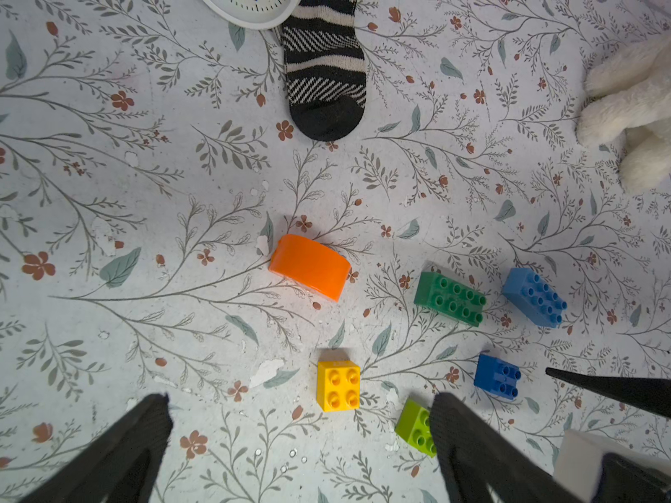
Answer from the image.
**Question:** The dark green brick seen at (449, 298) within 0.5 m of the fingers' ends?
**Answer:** yes

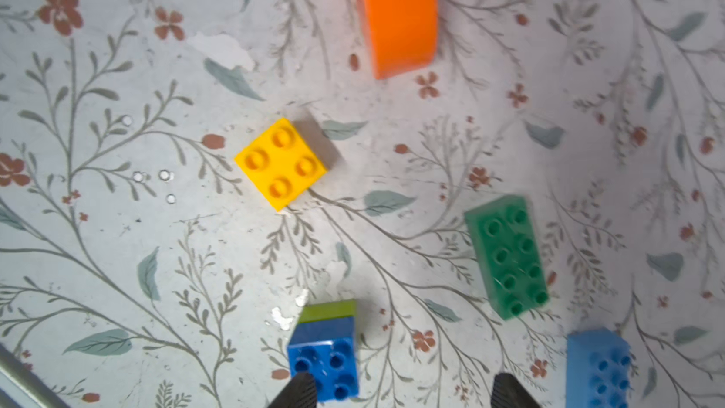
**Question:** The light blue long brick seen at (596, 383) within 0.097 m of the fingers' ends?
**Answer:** no

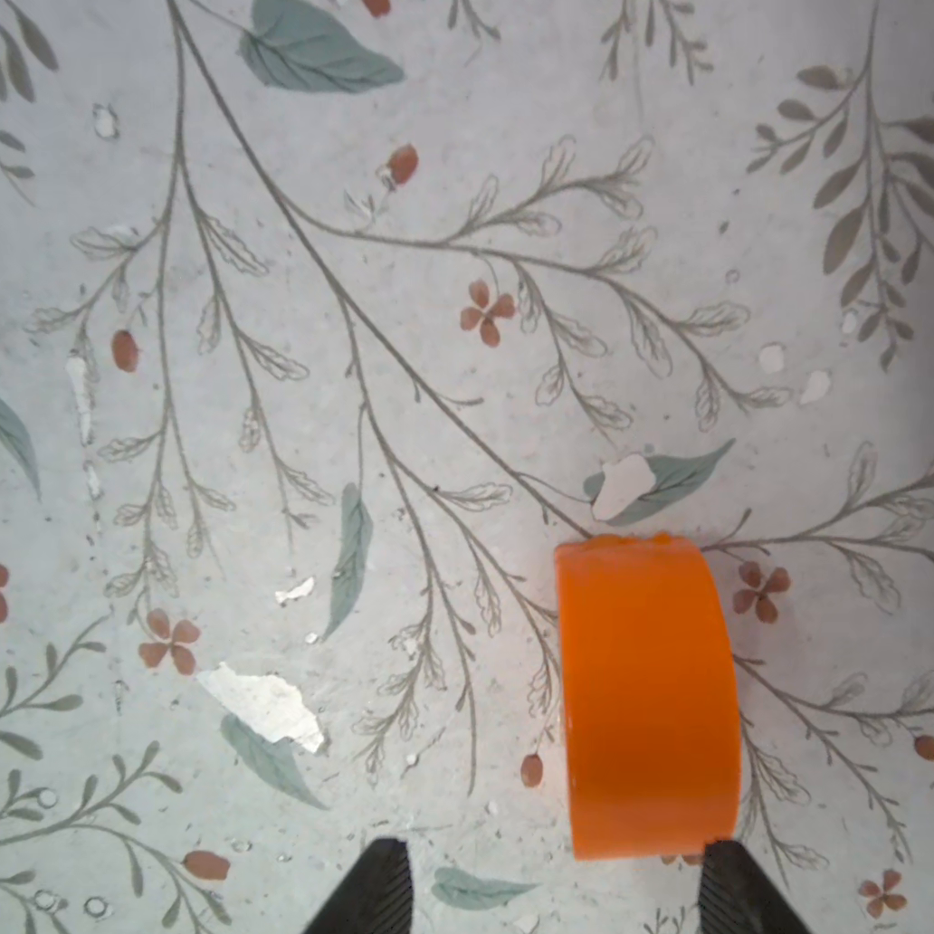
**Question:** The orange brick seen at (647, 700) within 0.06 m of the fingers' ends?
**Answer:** yes

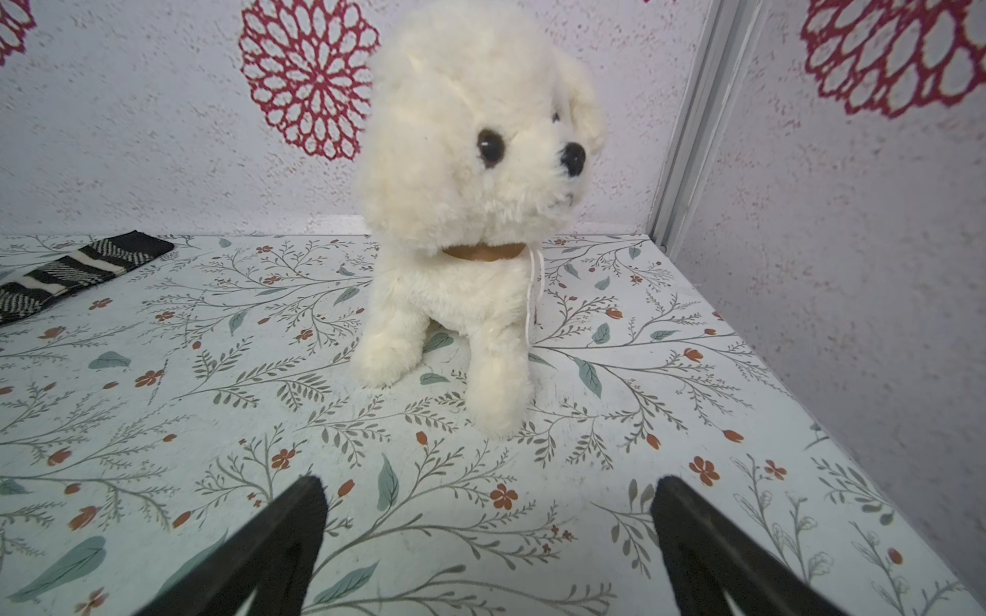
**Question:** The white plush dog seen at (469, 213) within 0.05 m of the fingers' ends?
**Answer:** no

